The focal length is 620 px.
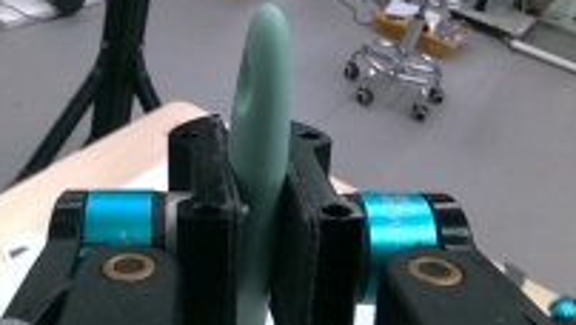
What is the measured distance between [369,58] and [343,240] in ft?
8.204

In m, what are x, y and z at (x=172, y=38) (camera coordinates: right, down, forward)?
(-0.466, -0.500, 2.438)

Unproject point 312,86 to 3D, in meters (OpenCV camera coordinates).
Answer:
(0.083, -0.290, 2.407)

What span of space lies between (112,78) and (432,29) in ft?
6.223

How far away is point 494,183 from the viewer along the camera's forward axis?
216.9 cm

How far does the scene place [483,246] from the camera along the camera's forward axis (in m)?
1.857

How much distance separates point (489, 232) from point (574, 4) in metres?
2.833

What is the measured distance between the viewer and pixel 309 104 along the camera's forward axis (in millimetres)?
2286

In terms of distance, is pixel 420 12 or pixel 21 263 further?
pixel 420 12

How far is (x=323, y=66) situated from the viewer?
8.469 ft

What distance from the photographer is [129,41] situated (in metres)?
1.443

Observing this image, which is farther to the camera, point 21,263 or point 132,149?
point 132,149

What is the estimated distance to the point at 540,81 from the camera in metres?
3.101

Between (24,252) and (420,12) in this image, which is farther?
(420,12)

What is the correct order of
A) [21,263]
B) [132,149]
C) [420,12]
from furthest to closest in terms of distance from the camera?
[420,12] > [132,149] > [21,263]

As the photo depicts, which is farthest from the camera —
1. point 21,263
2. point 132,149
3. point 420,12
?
point 420,12

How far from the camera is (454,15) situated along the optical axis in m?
3.410

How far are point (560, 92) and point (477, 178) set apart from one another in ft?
3.631

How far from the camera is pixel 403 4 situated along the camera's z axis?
3.103 m

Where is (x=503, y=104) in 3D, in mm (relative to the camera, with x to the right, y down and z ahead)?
(877, -247, 2750)

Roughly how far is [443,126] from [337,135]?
48.8 cm

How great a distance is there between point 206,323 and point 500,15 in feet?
12.557

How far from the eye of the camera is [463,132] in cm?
242.7
